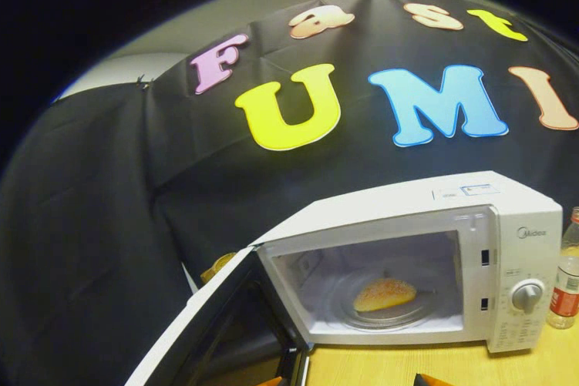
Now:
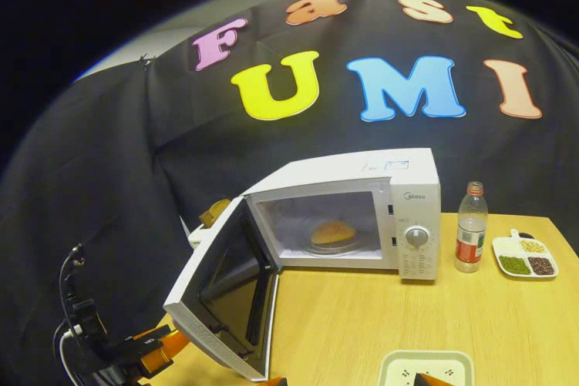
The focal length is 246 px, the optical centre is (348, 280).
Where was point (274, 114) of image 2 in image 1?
[288, 142]
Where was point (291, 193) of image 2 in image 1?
[327, 239]
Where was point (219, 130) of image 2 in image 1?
[225, 165]
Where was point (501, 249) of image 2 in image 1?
out of view
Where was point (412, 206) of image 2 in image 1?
[527, 249]
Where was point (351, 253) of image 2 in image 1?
[414, 324]
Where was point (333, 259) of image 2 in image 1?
[390, 334]
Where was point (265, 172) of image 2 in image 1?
[283, 216]
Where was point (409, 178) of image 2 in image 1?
[516, 203]
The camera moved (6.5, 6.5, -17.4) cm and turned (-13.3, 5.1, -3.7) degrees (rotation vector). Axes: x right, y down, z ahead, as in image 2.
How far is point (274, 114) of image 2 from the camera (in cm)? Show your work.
Same point in image 1: (288, 142)
Lens distortion: too large to triangulate
Estimated depth ≈ 63.8 cm
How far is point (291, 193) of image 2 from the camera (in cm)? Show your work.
Same point in image 1: (327, 239)
Lens distortion: too large to triangulate
Estimated depth ≈ 45.6 cm
